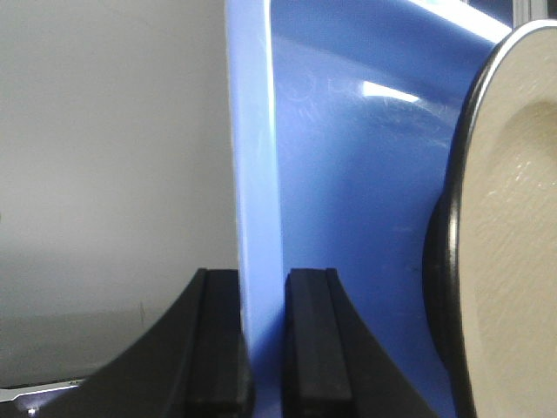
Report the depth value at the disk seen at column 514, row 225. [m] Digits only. 0.209
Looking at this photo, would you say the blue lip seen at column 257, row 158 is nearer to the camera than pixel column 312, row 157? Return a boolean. True
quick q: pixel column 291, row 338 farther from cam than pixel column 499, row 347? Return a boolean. False
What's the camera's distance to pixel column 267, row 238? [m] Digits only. 0.110
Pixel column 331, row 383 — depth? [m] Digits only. 0.070
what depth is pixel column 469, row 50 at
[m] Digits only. 0.223
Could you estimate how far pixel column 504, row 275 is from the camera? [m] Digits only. 0.201
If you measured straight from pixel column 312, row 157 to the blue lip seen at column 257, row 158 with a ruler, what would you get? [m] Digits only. 0.090
